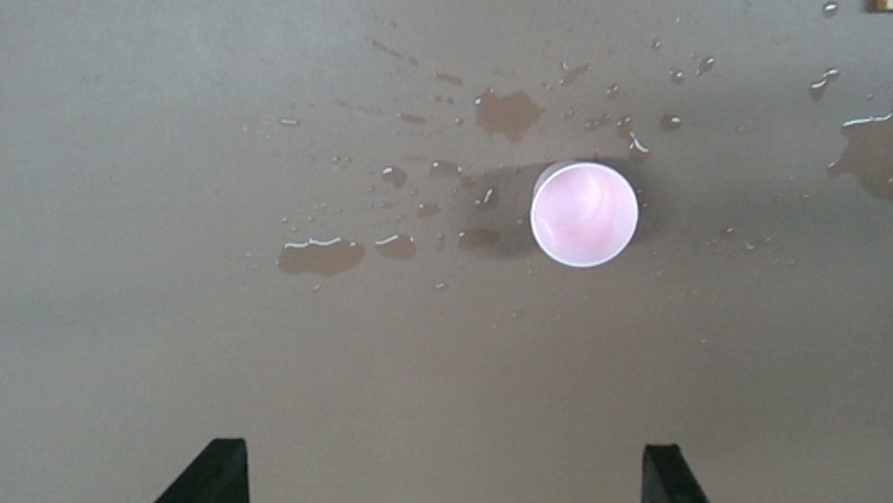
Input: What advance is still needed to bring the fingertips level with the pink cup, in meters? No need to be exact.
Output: About 0.38 m
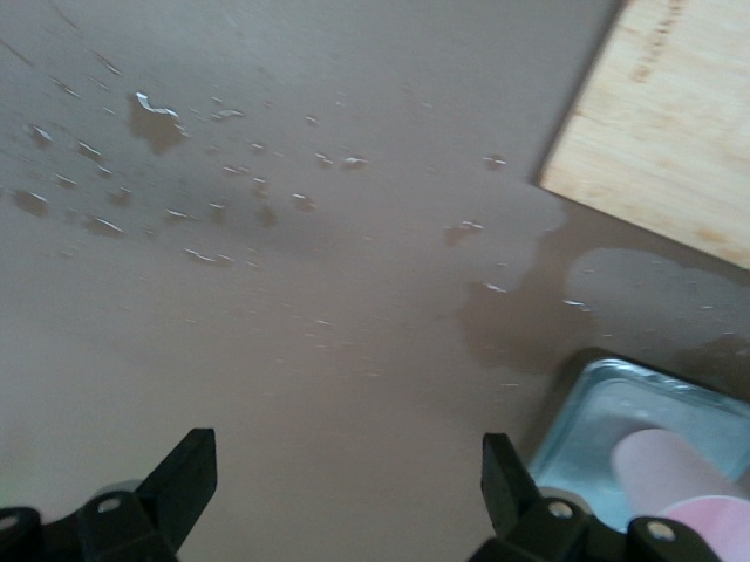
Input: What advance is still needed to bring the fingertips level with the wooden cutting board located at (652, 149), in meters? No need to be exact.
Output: About 0.16 m
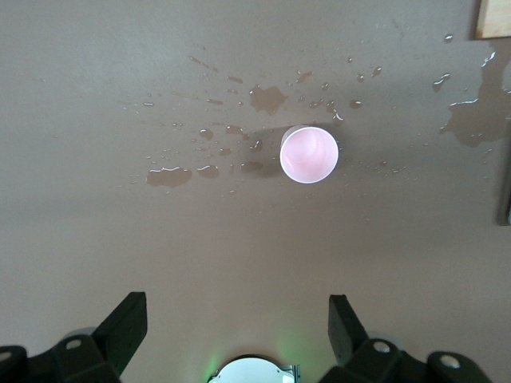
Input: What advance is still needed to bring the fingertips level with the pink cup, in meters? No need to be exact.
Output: About 0.31 m
